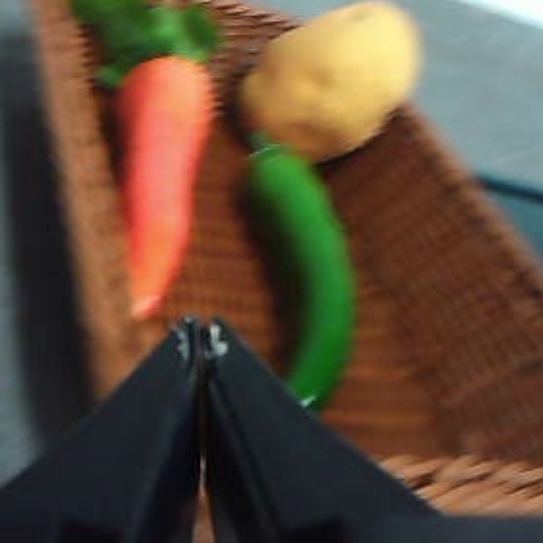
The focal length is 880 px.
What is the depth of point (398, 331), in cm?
36.4
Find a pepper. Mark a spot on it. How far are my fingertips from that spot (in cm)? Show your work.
Where the fingertips would meet: at (200, 349), depth ≈ 13.3 cm
Pepper: at (296, 222), depth ≈ 34.5 cm
Forward = object depth - fingertip depth = 34.5 - 13.3 = 21.2 cm
Right of the fingertips ≈ 3.7 cm
Down from the fingertips ≈ -0.6 cm
Distance = √(forward² + right² + down²) = √(21.2² + 3.7² + (-0.6)²) = 21.5 cm
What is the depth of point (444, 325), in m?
0.354
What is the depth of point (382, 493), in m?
0.082
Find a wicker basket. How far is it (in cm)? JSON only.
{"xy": [479, 388], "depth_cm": 33.1}
